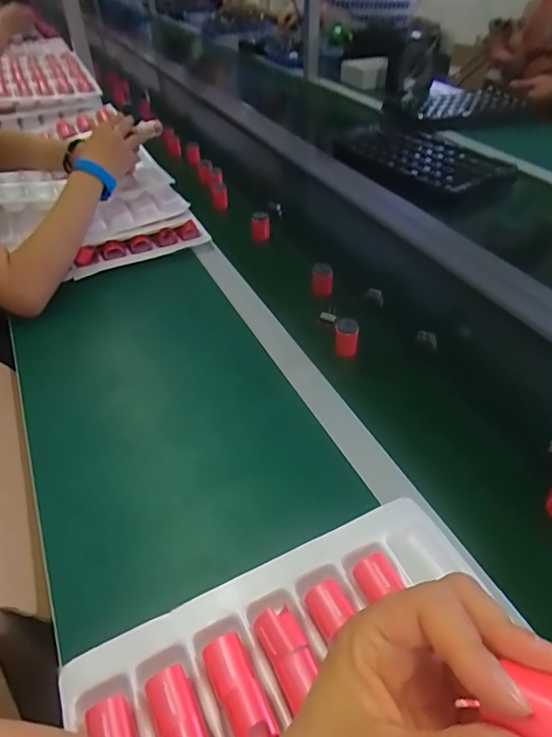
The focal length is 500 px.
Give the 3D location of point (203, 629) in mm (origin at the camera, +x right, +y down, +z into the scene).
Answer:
(-56, 200, 380)

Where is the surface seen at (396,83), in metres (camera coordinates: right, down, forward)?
(0.357, -0.844, 1.472)

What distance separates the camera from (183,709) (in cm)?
33.6

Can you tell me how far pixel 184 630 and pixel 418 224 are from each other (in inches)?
25.89

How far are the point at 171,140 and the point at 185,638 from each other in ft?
3.571

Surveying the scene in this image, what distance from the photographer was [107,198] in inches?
30.07

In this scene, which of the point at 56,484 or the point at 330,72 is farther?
the point at 330,72

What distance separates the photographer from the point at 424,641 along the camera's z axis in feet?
0.637

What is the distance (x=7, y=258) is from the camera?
0.702 metres

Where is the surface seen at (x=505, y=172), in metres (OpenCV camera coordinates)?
(0.453, -0.388, 0.981)

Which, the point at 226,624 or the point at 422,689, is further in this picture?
the point at 226,624

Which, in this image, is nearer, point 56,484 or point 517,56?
point 56,484

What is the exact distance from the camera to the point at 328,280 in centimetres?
72.3

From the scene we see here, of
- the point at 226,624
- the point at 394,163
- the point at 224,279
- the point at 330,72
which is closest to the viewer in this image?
the point at 226,624

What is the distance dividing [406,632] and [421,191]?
3.201ft

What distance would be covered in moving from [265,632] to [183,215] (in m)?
0.644

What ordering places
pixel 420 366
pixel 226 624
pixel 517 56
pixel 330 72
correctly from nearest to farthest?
pixel 226 624 → pixel 420 366 → pixel 517 56 → pixel 330 72

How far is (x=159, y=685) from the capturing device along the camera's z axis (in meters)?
0.344

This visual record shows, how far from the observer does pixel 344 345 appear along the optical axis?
635 mm

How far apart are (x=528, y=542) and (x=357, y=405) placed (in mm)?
376

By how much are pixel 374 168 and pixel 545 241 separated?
0.932 meters

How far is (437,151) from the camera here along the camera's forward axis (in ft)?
3.599

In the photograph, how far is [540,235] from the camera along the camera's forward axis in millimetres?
1678
